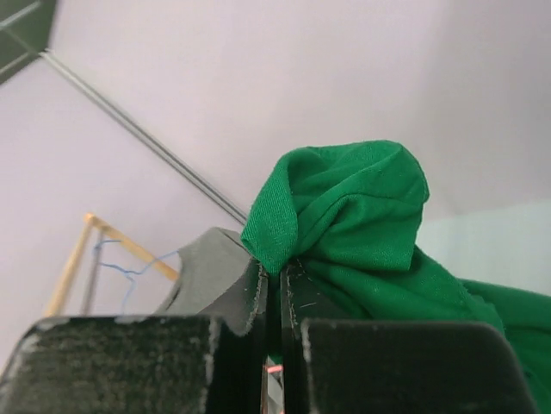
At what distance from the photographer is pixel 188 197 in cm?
108.4

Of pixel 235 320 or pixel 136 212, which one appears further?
pixel 136 212

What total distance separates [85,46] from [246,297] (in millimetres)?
974

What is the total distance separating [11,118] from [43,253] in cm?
34.3

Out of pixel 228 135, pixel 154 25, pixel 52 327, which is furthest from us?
pixel 228 135

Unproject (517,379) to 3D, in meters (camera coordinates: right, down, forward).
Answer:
(0.022, 0.015, 0.030)

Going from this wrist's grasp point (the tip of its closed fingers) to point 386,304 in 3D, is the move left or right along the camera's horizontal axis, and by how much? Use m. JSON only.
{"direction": "right", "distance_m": 0.045}

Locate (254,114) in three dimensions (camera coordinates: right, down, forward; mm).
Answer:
(-59, -225, 796)

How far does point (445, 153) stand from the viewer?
0.685 metres

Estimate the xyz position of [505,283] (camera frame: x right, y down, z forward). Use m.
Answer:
(0.432, 0.140, 0.635)

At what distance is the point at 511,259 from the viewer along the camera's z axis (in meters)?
0.657

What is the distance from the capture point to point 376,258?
14.5cm

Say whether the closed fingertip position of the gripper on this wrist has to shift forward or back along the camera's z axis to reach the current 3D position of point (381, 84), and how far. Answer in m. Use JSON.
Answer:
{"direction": "forward", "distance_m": 0.470}

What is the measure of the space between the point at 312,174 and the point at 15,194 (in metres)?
0.920

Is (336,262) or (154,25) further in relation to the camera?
(154,25)

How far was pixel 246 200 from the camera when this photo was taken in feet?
3.669

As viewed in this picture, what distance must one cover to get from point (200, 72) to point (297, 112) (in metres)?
0.238

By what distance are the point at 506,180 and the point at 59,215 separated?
104.4 cm

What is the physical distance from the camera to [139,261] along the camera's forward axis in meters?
0.946

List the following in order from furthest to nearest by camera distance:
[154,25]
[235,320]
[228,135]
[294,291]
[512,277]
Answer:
[228,135] > [154,25] > [512,277] > [294,291] > [235,320]

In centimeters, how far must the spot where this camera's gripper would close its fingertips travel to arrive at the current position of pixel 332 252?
2.5

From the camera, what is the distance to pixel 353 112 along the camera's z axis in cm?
69.1

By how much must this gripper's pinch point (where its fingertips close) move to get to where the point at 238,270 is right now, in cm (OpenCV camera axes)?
(-9.8, 12.8, 65.7)

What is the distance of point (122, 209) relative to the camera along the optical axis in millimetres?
951

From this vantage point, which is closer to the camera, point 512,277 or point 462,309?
point 462,309

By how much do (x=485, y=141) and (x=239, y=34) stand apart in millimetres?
511

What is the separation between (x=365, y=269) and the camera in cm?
14.7
